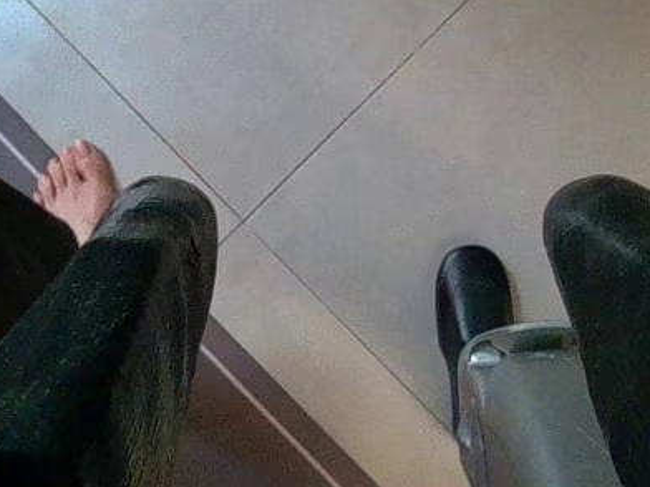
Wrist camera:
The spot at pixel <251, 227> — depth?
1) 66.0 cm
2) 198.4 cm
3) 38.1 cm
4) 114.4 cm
1)
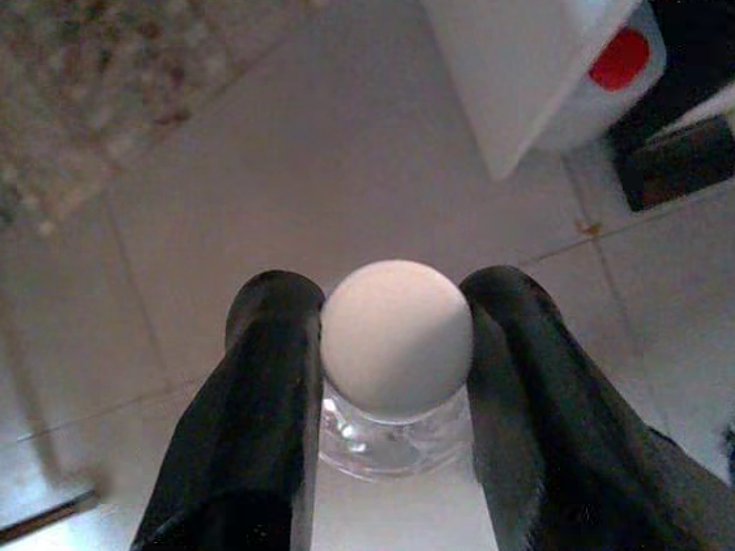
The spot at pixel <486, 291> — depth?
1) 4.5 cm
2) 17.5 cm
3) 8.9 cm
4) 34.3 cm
3)
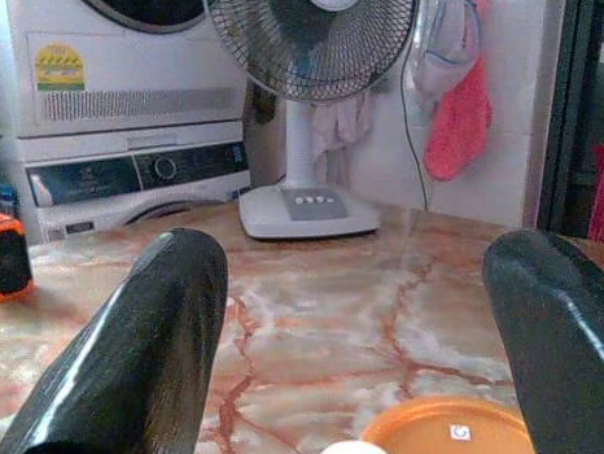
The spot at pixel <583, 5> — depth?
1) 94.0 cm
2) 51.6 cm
1)
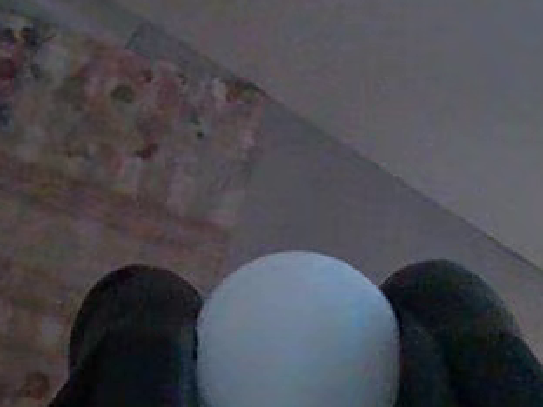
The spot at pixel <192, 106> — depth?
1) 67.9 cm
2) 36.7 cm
1)
